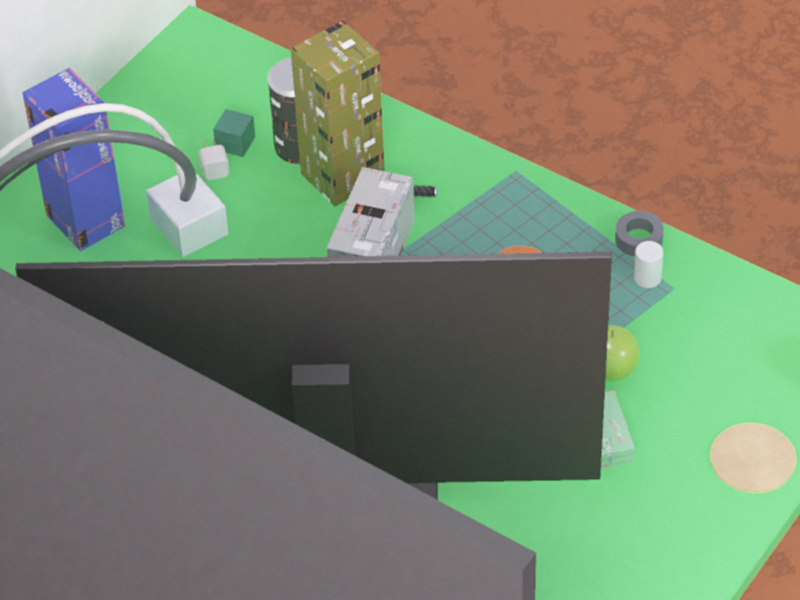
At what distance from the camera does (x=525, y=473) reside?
262.5cm

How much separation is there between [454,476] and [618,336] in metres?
0.285

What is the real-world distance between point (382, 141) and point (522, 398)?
55.8 centimetres

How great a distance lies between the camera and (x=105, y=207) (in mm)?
2956

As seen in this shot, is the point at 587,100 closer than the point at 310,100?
No

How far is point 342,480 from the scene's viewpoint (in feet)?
6.738

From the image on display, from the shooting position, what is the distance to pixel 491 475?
2.627m

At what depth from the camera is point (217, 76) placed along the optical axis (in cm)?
316.3

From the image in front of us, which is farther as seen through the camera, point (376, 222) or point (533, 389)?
point (376, 222)

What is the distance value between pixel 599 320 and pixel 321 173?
0.644 meters

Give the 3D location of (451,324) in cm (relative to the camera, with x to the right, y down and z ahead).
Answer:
(4.9, 2.3, 244.6)

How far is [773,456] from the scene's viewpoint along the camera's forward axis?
2748 millimetres

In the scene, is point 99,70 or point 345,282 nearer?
point 345,282

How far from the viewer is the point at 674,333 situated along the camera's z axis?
287.0cm

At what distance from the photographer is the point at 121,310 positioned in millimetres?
2431

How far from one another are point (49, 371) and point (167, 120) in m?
0.927

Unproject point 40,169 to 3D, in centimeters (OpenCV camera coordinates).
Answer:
(-41.5, -15.1, 294.6)
